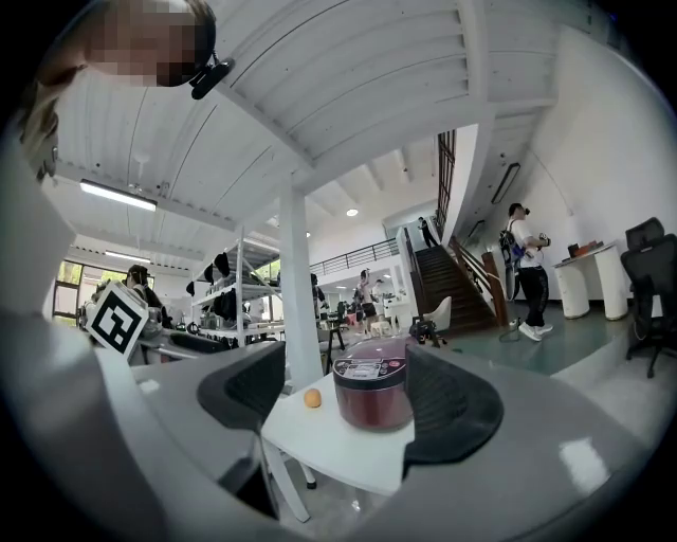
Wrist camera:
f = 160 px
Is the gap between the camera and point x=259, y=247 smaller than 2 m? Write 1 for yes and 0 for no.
1

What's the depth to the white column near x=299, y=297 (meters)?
1.50 m

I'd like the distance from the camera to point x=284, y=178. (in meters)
1.91 m

